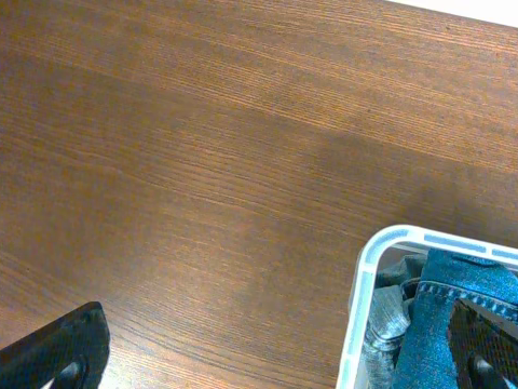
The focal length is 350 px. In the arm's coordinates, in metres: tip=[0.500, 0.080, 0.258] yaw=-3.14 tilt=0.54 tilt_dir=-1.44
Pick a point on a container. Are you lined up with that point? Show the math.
Container: pixel (403, 239)
Where the gripper would land: (298, 249)
Error right in the picture ≈ 0.068 m
Error up in the picture ≈ 0.018 m
Picture right, in the arm's axes = (cos(yaw), sin(yaw)) = (cos(-3.14), sin(-3.14)) = (-1.000, -0.002)
Picture up, in the arm's axes = (-sin(yaw), cos(yaw)) = (0.002, -1.000)
Move = error right · picture right + error up · picture up = 0.068 · (-1.000, -0.002) + 0.018 · (0.002, -1.000) = (-0.068, -0.018) m
Goal = tip + move = (0.500, 0.080) + (-0.068, -0.018) = (0.432, 0.062) m
Length of the move = √((-0.068)² + (-0.018)²) = 0.070 m
Lined up (within 0.02 m)? 0.070 ≥ 0.02, so no
